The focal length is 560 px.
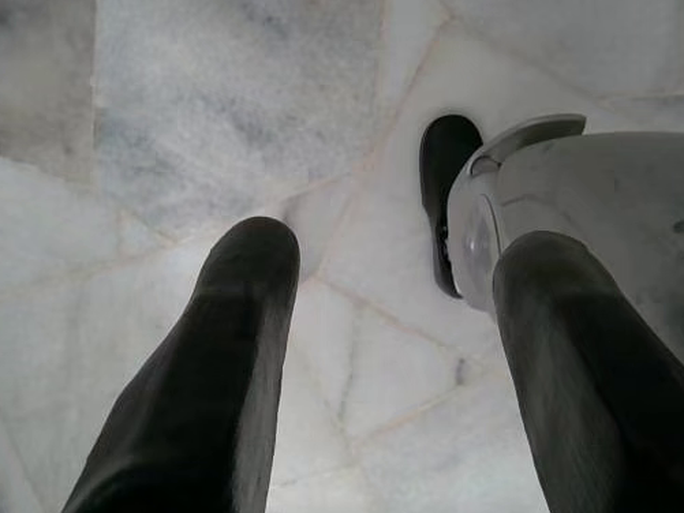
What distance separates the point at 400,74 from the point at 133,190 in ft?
1.058

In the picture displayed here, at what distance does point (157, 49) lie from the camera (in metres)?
0.592

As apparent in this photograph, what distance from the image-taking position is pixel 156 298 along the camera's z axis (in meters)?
0.643

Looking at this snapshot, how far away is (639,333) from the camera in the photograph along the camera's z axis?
0.069 m

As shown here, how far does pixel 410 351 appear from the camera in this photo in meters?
0.643

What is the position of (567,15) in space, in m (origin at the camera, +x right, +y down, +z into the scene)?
(0.233, -0.249, 0.556)

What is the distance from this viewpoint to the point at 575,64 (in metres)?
0.565

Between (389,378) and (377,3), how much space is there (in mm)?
416

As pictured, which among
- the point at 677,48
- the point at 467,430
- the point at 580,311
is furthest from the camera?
the point at 467,430

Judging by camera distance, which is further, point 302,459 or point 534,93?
point 302,459

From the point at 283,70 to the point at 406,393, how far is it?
391 mm

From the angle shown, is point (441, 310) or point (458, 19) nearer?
point (458, 19)

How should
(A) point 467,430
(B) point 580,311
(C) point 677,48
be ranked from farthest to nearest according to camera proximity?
(A) point 467,430, (C) point 677,48, (B) point 580,311

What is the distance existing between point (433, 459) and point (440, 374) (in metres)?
0.109

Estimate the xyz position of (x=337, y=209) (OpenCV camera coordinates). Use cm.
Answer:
(-0.5, -5.2, 61.0)

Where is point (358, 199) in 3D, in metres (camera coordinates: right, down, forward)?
(0.017, -0.063, 0.607)

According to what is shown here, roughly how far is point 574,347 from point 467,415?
621 mm

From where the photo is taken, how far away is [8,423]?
0.687m

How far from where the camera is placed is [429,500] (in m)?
0.681

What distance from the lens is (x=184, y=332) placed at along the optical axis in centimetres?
6.9

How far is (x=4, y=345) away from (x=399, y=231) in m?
0.488

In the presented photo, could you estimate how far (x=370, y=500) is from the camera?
68.0 centimetres
